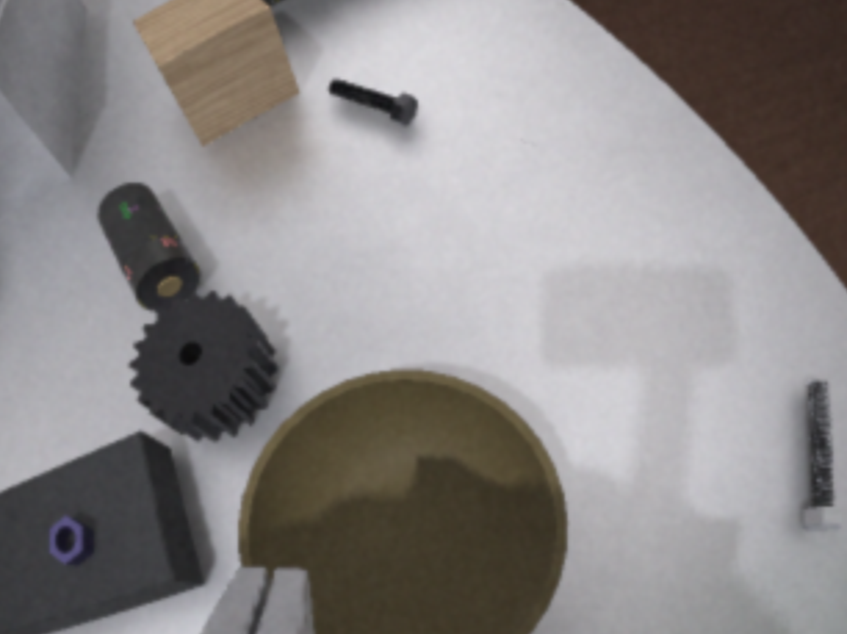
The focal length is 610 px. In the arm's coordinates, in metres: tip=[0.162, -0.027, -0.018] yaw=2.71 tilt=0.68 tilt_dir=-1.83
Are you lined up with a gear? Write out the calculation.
Gear: pixel (214, 377)
Where the gripper would land if lowered vertically: (369, 611)
Offset right in the image ≈ -0.047 m
Offset up in the image ≈ 0.068 m
Image right, in the arm's axes = (cos(yaw), sin(yaw)) = (cos(2.71), sin(2.71)) = (-0.908, 0.418)
Image up, in the arm's axes = (-sin(yaw), cos(yaw)) = (-0.418, -0.908)
Move = offset right × image right + offset up × image up = -0.047 × (-0.908, 0.418) + 0.068 × (-0.418, -0.908) = (0.014, -0.081) m
Target = tip + move = (0.162, -0.027) + (0.014, -0.081) = (0.176, -0.108) m
Distance to move = √(0.014² + (-0.081)²) = 0.082 m
Lined up (within 0.02 m)? 0.082 ≥ 0.02, so no
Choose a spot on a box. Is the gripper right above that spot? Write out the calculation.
Box: pixel (42, 591)
Where the gripper would land if lowered vertically: (369, 611)
Offset right in the image ≈ -0.103 m
Offset up in the image ≈ -0.002 m
Image right, in the arm's axes = (cos(yaw), sin(yaw)) = (cos(2.71), sin(2.71)) = (-0.908, 0.418)
Image up, in the arm's axes = (-sin(yaw), cos(yaw)) = (-0.418, -0.908)
Move = offset right × image right + offset up × image up = -0.103 × (-0.908, 0.418) + (-0.002) × (-0.418, -0.908) = (0.094, -0.041) m
Target = tip + move = (0.162, -0.027) + (0.094, -0.041) = (0.256, -0.068) m
Distance to move = √(0.094² + (-0.041)²) = 0.103 m
Lined up (within 0.02 m)? 0.103 ≥ 0.02, so no
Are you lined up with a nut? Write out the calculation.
Nut: pixel (65, 538)
Where the gripper would land if lowered vertically: (369, 611)
Offset right in the image ≈ -0.094 m
Offset up in the image ≈ 0.015 m
Image right, in the arm's axes = (cos(yaw), sin(yaw)) = (cos(2.71), sin(2.71)) = (-0.908, 0.418)
Image up, in the arm's axes = (-sin(yaw), cos(yaw)) = (-0.418, -0.908)
Move = offset right × image right + offset up × image up = -0.094 × (-0.908, 0.418) + 0.015 × (-0.418, -0.908) = (0.079, -0.053) m
Target = tip + move = (0.162, -0.027) + (0.079, -0.053) = (0.241, -0.080) m
Distance to move = √(0.079² + (-0.053)²) = 0.095 m
Lined up (within 0.02 m)? 0.095 ≥ 0.02, so no
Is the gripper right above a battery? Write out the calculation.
Battery: pixel (148, 247)
Where the gripper would land if lowered vertically: (369, 611)
Offset right in the image ≈ -0.078 m
Offset up in the image ≈ 0.117 m
Image right, in the arm's axes = (cos(yaw), sin(yaw)) = (cos(2.71), sin(2.71)) = (-0.908, 0.418)
Image up, in the arm's axes = (-sin(yaw), cos(yaw)) = (-0.418, -0.908)
Move = offset right × image right + offset up × image up = -0.078 × (-0.908, 0.418) + 0.117 × (-0.418, -0.908) = (0.022, -0.139) m
Target = tip + move = (0.162, -0.027) + (0.022, -0.139) = (0.184, -0.166) m
Distance to move = √(0.022² + (-0.139)²) = 0.141 m
Lined up (within 0.02 m)? 0.141 ≥ 0.02, so no
